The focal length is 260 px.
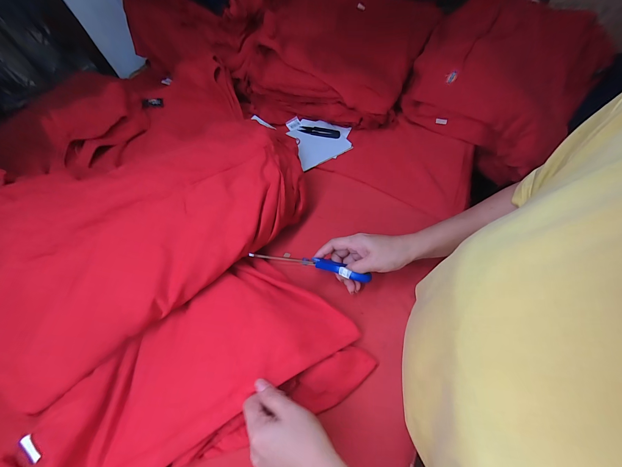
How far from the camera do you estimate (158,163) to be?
390 mm

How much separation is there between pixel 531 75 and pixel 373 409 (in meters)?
0.803

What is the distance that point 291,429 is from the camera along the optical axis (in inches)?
10.43

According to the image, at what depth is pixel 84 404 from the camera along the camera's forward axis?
0.323 metres

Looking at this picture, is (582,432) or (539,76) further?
(539,76)

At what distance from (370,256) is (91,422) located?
0.399m

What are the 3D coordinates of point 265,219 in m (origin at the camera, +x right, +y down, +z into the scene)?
(-0.068, -0.020, 0.398)

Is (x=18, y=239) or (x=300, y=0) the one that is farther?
(x=300, y=0)

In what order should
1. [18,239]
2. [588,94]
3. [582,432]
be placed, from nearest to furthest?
[582,432] < [18,239] < [588,94]

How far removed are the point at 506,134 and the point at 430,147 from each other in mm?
153

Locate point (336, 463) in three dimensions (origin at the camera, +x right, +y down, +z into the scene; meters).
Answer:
(0.025, 0.217, 0.249)

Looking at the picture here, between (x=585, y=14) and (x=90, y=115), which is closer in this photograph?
(x=90, y=115)

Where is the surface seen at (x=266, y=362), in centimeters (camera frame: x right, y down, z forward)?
(-5.7, 16.6, 34.1)

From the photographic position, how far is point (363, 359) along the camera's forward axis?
14.18 inches

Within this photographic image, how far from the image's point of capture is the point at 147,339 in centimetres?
37.0

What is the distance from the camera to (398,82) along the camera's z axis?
0.581 m

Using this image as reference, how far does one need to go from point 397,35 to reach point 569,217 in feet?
2.946

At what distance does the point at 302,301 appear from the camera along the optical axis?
39.2 centimetres

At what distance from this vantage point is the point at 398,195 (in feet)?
1.682

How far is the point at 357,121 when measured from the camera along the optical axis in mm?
584

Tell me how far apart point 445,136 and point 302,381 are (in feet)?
1.797

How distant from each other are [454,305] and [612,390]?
0.112 metres

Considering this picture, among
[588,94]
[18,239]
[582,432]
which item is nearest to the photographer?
[582,432]
